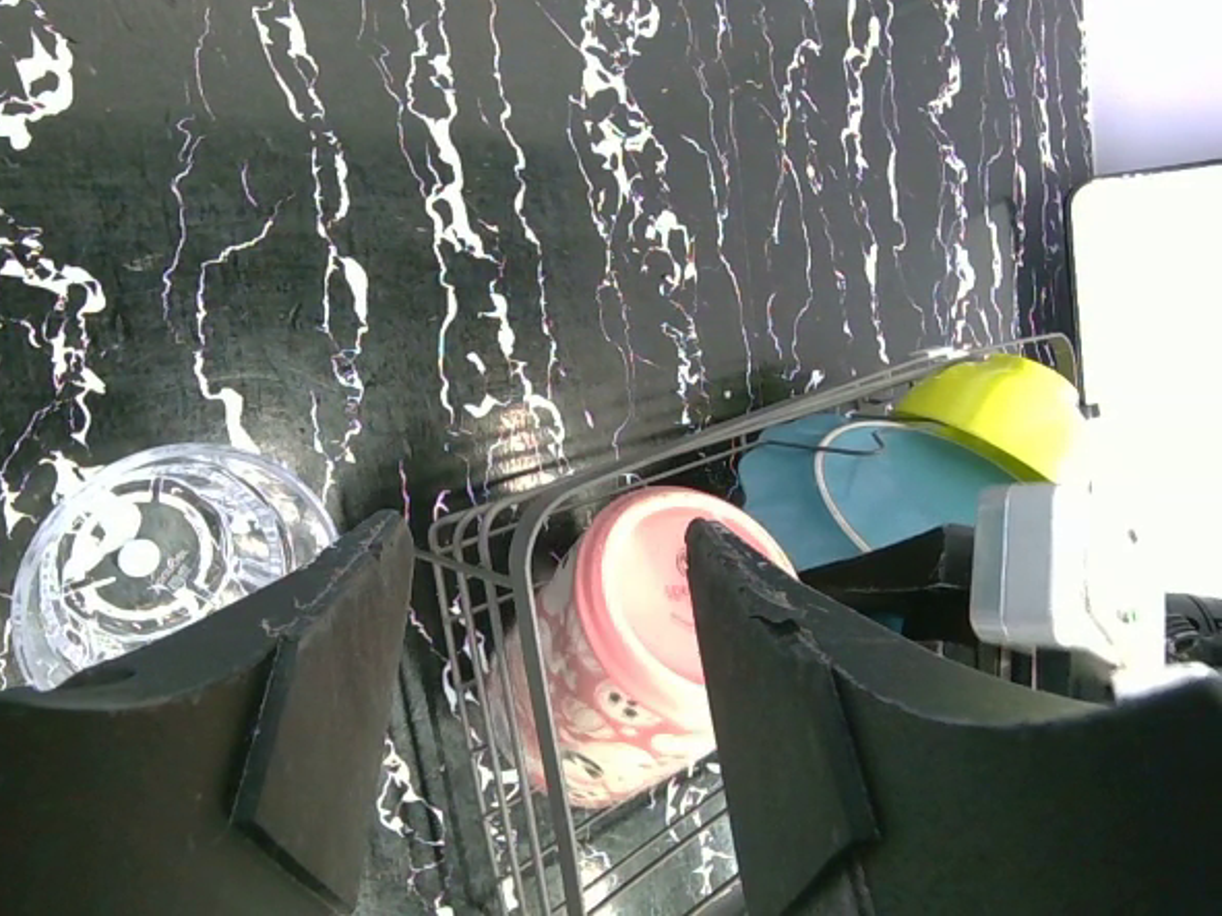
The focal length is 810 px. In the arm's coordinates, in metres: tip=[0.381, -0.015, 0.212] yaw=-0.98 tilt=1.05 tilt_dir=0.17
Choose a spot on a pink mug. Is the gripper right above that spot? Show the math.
Pink mug: at (617, 635)
Spot straight below the gripper: (254, 493)
Gap right in the picture ≈ 0.088 m
Gap up in the picture ≈ -0.045 m
Picture right, in the arm's axes = (cos(yaw), sin(yaw)) = (cos(-0.98), sin(-0.98)) = (0.557, -0.830)
Picture up, in the arm's axes = (-sin(yaw), cos(yaw)) = (0.830, 0.557)
Move = gap right · picture right + gap up · picture up = 0.088 · (0.557, -0.830) + (-0.045) · (0.830, 0.557) = (0.012, -0.098) m
Target = tip + move = (0.381, -0.015) + (0.012, -0.098) = (0.393, -0.113) m
Length of the move = √(0.012² + (-0.098)²) = 0.099 m
Lined up (within 0.02 m)? 0.099 ≥ 0.02, so no
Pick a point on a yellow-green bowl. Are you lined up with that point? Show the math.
Yellow-green bowl: at (1007, 408)
Spot straight below the gripper: (254, 493)
Gap right in the picture ≈ 0.383 m
Gap up in the picture ≈ 0.047 m
Picture right, in the arm's axes = (cos(yaw), sin(yaw)) = (cos(-0.98), sin(-0.98)) = (0.557, -0.830)
Picture up, in the arm's axes = (-sin(yaw), cos(yaw)) = (0.830, 0.557)
Move = gap right · picture right + gap up · picture up = 0.383 · (0.557, -0.830) + 0.047 · (0.830, 0.557) = (0.252, -0.292) m
Target = tip + move = (0.381, -0.015) + (0.252, -0.292) = (0.633, -0.307) m
Length of the move = √(0.252² + (-0.292)²) = 0.386 m
Lined up (within 0.02 m)? 0.386 ≥ 0.02, so no
